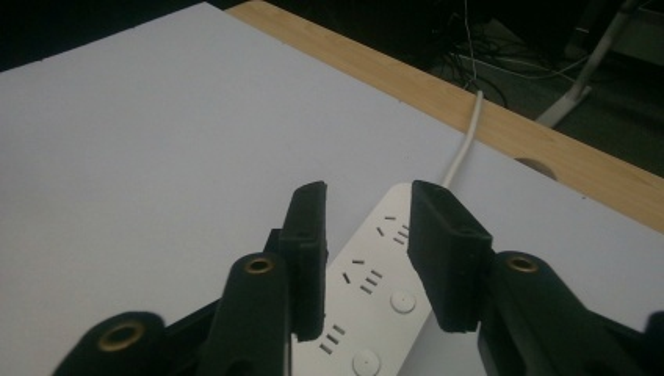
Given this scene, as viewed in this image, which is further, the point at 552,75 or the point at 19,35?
the point at 552,75

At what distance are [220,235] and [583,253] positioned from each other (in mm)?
283

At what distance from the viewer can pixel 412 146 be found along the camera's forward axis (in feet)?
1.105

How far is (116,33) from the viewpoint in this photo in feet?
1.663

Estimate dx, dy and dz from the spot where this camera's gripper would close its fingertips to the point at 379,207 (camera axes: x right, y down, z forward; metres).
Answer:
(0.026, 0.008, 0.137)

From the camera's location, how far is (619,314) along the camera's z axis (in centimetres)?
23.2

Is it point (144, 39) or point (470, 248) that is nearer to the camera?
point (470, 248)

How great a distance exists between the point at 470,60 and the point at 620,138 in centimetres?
79.2

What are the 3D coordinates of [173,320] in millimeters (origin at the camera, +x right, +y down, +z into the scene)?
(-106, 89, 227)

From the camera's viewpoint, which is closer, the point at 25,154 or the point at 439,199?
the point at 439,199

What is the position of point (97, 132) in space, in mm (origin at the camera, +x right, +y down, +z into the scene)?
(-242, -57, 350)

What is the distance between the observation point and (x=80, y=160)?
32.4 cm

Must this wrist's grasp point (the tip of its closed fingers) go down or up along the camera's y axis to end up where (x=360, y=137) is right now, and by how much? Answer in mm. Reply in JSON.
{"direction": "up", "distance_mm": 58}

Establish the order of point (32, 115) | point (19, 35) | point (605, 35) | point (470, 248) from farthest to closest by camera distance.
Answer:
1. point (605, 35)
2. point (19, 35)
3. point (32, 115)
4. point (470, 248)

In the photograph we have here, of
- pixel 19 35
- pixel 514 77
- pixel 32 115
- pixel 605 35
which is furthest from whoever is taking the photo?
pixel 514 77

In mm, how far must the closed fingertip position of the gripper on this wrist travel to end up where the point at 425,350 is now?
150

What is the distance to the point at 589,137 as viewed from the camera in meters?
1.460

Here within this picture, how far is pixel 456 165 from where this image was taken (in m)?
0.306

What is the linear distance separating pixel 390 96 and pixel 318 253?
34.8cm

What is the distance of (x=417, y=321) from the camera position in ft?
0.643

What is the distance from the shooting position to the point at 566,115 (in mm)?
1553

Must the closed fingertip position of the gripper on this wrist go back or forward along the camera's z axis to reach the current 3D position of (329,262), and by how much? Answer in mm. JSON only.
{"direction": "forward", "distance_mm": 142}

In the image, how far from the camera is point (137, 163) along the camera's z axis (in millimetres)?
322

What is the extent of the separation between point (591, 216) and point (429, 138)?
0.500 ft

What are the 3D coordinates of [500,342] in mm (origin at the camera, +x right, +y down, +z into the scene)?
(32, 29, 64)

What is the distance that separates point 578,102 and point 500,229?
1720 mm

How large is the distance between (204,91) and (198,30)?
6.38 inches
